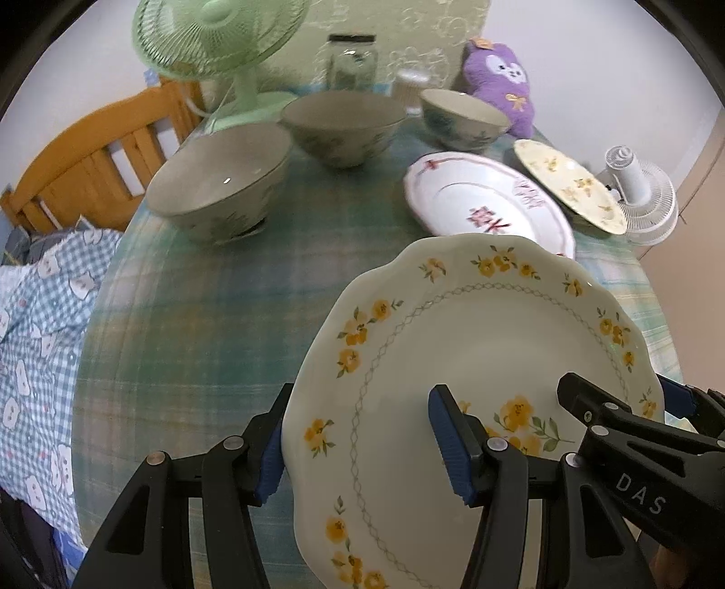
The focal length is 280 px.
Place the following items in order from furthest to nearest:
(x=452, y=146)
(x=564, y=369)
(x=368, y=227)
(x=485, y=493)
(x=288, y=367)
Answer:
1. (x=452, y=146)
2. (x=368, y=227)
3. (x=288, y=367)
4. (x=564, y=369)
5. (x=485, y=493)

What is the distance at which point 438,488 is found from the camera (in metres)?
0.107

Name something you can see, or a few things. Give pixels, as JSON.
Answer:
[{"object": "green fan", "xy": [217, 41]}, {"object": "purple plush toy", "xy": [498, 76]}, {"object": "glass jar", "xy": [351, 61]}, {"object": "wooden chair", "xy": [91, 153]}]

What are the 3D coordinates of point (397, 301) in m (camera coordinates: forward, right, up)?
(0.129, 0.015, 0.007)

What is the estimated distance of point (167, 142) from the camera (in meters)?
0.424

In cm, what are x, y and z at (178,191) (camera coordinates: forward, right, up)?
(18.0, -15.9, 10.7)

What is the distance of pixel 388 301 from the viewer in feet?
0.414

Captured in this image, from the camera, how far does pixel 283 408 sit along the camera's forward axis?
0.317ft

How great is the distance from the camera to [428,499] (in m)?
0.104

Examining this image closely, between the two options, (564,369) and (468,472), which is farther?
(564,369)

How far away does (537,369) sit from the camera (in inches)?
5.25

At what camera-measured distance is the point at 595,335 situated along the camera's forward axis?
13.0cm

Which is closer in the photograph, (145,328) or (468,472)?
(468,472)

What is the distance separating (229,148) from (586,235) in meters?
0.420

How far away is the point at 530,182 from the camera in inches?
9.71

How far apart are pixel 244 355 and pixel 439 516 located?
0.497 ft

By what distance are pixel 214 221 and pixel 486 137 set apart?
1.016ft

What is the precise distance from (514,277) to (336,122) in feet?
0.850
